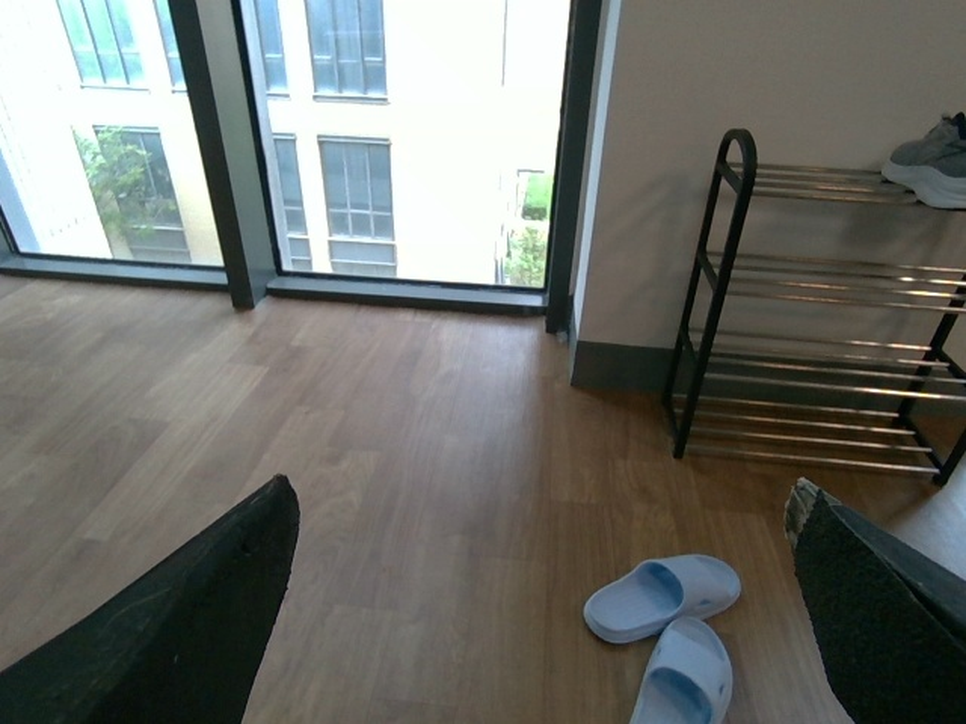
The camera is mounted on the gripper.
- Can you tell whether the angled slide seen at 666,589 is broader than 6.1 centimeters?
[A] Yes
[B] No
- [A]
